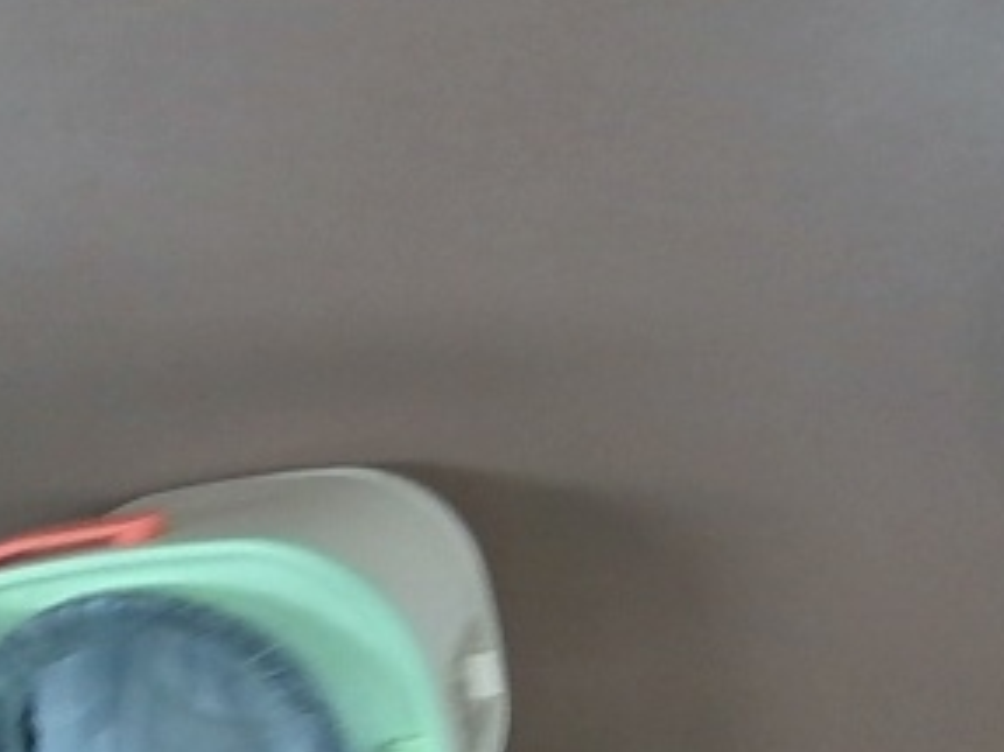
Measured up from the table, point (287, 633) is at 17 centimetres.
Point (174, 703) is 17 centimetres above the table.
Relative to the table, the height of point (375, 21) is 0 centimetres.
